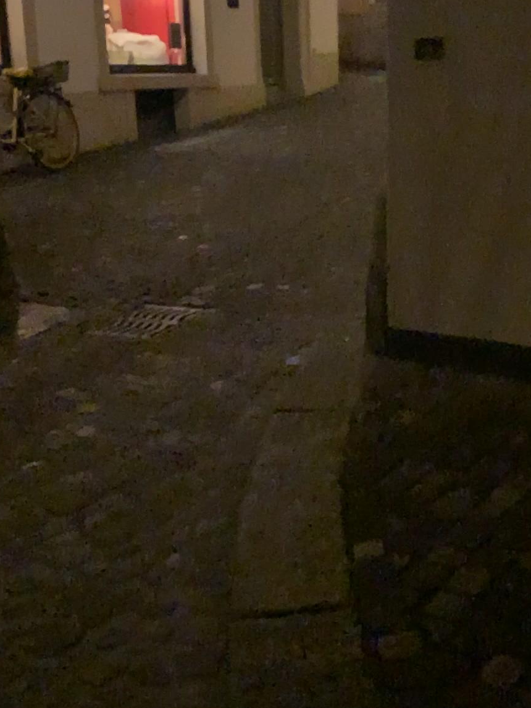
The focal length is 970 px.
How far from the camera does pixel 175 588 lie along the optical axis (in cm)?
244

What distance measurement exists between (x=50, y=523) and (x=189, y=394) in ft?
3.20

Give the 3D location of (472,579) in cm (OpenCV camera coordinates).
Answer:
(47, 51, 222)

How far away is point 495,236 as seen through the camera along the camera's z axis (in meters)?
3.42

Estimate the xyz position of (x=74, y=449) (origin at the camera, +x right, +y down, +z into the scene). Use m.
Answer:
(-0.63, 0.31, 3.28)

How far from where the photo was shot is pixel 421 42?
11.1 feet

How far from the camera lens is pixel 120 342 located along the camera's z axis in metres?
4.37

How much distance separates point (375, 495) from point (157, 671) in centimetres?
80

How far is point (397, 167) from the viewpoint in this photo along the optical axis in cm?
356

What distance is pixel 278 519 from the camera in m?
2.61

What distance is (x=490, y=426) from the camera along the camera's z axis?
10.0 ft

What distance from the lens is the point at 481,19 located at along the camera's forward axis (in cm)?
325

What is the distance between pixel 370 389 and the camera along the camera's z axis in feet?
11.3

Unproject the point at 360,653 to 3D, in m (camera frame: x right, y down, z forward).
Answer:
(0.19, 0.60, 2.01)
